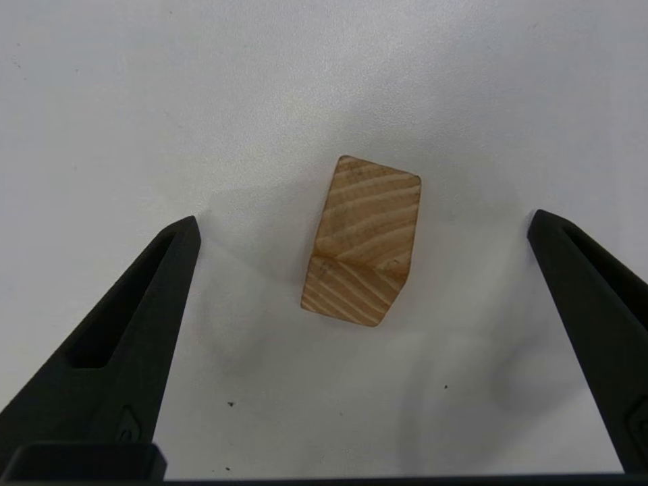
**So how far away from us is the triangular building block seen at (365, 240) in this picture? I need it in inches.**
Looks like 4.3 inches.

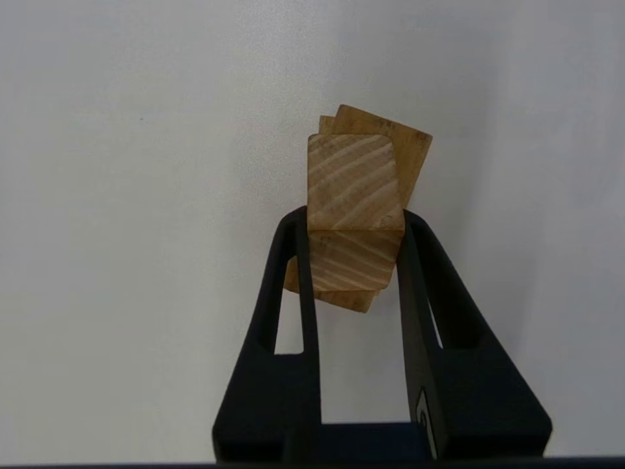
**So how far away from us is the triangular block seen at (354, 189) in this picture? I need it in inches.**
Looks like 4.5 inches.

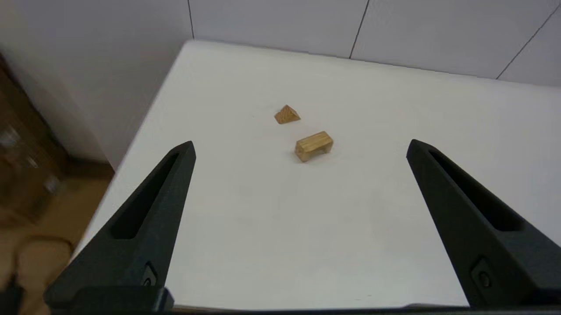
**So how far away from us is the small light-wood arched block seen at (314, 145) in this picture? I need it in inches.**
Looks like 19.0 inches.

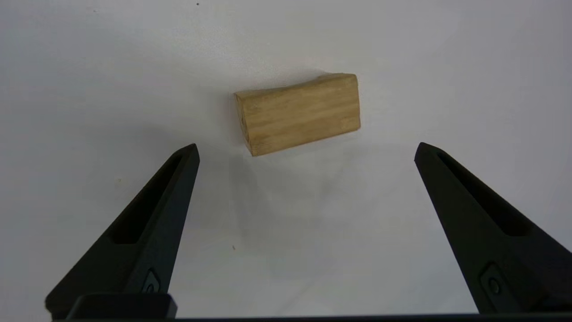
**So how far away from us is the arched block seen at (299, 114) in this picture? I need it in inches.**
Looks like 5.5 inches.

